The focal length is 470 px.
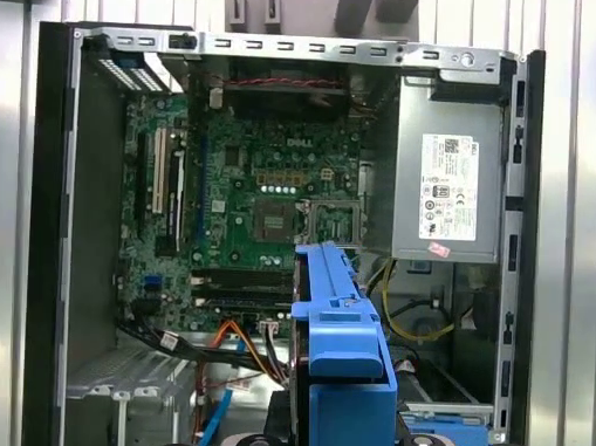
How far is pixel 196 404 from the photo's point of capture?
0.420m

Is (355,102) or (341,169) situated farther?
(341,169)

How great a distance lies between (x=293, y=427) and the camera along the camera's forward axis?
12.3cm

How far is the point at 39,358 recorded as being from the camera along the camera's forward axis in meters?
0.322

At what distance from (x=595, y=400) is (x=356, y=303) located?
51.6 centimetres

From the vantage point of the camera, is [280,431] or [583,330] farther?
[583,330]

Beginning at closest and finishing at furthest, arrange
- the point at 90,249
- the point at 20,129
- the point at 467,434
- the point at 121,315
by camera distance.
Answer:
1. the point at 467,434
2. the point at 90,249
3. the point at 121,315
4. the point at 20,129

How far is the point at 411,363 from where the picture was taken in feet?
1.407

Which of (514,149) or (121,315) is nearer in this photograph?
(514,149)

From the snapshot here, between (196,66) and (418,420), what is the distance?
12.26 inches

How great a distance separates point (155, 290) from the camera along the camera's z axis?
1.560 feet

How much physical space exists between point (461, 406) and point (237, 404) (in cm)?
25.4

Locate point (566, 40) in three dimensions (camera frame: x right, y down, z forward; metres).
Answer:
(0.297, -0.202, 0.510)

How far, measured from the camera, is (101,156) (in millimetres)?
407

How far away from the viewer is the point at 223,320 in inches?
18.62

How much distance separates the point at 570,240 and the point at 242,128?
379 mm

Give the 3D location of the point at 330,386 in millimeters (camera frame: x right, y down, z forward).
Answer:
(8, 39, 110)

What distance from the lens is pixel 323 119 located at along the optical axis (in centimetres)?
43.2

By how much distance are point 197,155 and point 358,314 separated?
1.161 ft

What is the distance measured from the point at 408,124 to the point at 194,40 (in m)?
0.164

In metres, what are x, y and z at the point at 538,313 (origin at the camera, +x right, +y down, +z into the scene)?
(0.265, 0.100, 0.505)

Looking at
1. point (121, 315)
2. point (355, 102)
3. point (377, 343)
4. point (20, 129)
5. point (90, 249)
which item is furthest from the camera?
point (20, 129)

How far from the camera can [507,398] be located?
1.088 ft
